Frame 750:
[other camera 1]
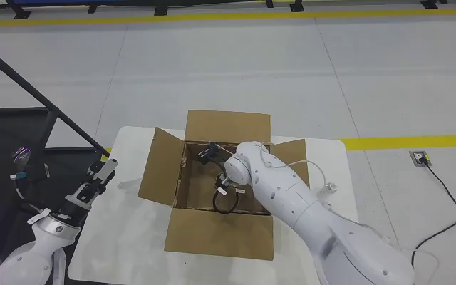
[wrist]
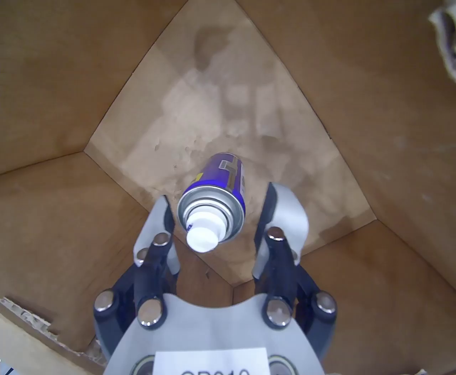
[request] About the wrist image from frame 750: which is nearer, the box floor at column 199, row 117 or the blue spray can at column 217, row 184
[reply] The blue spray can
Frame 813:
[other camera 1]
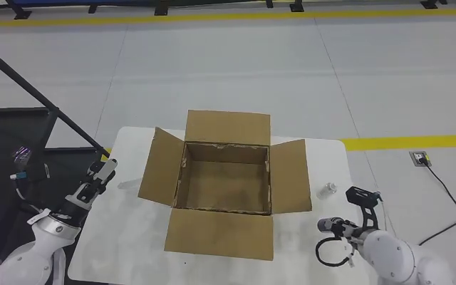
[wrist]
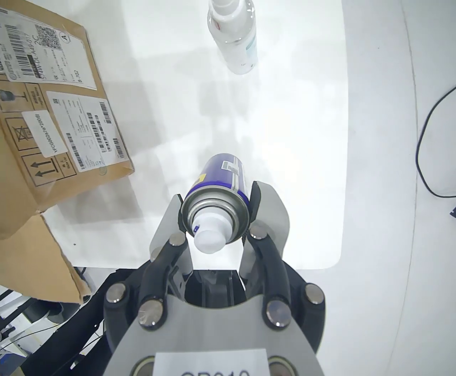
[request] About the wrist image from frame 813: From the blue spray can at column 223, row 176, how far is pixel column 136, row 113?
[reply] ~22.8 centimeters
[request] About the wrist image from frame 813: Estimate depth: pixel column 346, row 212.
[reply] ~80.9 centimeters
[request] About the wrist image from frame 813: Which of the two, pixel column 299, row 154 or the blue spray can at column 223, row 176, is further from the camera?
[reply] Pixel column 299, row 154
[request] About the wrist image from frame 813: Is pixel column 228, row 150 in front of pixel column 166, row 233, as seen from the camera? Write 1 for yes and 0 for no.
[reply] 0
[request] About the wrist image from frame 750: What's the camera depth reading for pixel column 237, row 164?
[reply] ~16.0 centimeters
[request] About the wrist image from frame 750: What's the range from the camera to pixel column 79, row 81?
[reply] ~12.3 centimeters
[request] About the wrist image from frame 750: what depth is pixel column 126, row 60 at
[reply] ~14.5 centimeters
